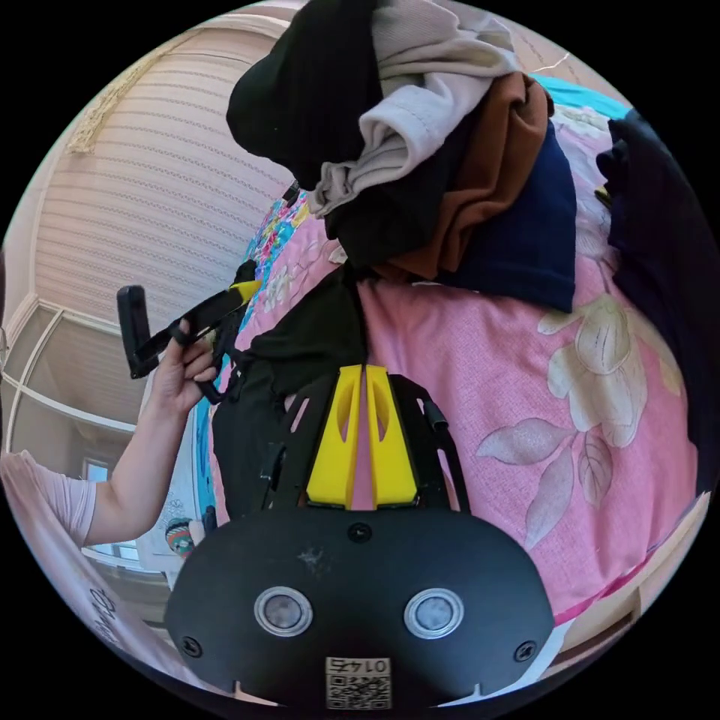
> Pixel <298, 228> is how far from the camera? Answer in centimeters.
~48.6 cm
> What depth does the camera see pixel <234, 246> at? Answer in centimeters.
~120.1 cm
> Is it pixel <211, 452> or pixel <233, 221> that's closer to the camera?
pixel <211, 452>
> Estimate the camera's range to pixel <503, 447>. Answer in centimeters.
~10.5 cm
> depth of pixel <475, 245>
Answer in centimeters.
~11.1 cm
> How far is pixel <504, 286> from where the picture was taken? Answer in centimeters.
~11.1 cm
